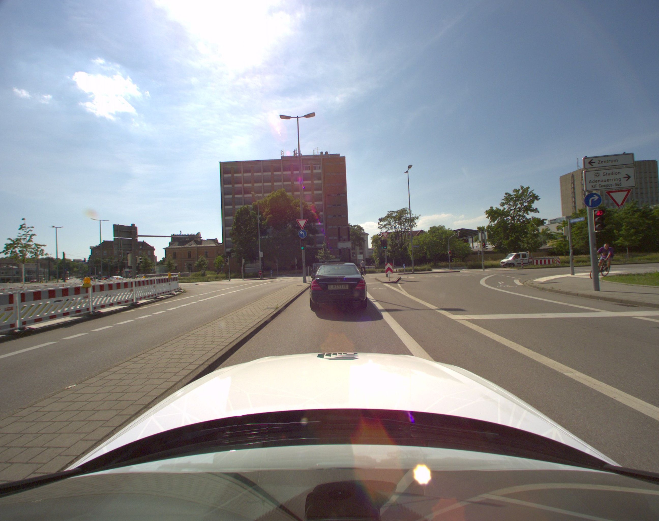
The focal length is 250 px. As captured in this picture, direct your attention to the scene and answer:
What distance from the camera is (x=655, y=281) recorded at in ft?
32.6

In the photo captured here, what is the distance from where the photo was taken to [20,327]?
6543 millimetres

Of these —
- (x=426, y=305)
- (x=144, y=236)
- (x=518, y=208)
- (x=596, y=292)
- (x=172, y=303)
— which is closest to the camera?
(x=426, y=305)

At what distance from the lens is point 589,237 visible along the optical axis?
49.4 meters

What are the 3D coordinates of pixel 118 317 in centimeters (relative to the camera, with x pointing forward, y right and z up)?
(847, -739, -197)

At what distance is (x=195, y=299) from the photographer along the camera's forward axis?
40.1ft

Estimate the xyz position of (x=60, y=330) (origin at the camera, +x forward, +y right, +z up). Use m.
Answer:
(6.94, -7.70, -1.99)

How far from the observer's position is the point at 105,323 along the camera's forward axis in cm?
750

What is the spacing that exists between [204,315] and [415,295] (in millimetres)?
8111

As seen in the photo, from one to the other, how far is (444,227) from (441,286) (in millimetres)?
39809

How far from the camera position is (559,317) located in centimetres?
617

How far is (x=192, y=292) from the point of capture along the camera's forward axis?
17.5 meters

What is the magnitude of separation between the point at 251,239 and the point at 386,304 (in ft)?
167

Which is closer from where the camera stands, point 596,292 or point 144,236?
point 596,292

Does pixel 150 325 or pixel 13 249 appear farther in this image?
pixel 13 249

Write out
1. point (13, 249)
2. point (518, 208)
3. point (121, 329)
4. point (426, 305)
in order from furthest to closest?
point (518, 208) > point (13, 249) > point (426, 305) > point (121, 329)

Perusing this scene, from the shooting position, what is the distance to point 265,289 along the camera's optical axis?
15.3m

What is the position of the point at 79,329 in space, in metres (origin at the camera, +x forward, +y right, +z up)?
(6.90, -7.13, -1.94)

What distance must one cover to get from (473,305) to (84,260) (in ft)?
277

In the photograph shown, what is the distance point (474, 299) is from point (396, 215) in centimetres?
6673

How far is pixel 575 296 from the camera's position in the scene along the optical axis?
9300mm

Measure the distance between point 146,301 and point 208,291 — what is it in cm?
505

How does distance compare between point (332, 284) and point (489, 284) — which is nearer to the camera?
point (332, 284)
